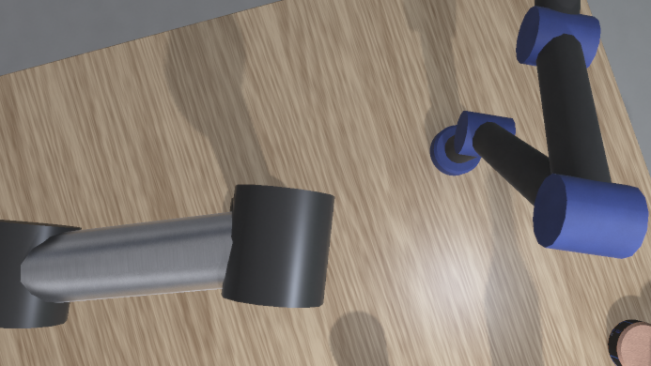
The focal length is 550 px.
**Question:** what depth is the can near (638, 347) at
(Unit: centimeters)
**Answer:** 83.9

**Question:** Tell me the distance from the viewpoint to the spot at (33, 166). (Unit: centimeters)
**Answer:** 85.9

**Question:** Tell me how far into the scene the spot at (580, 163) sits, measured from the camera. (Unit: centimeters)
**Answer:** 43.7

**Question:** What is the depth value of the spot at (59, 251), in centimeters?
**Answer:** 48.9

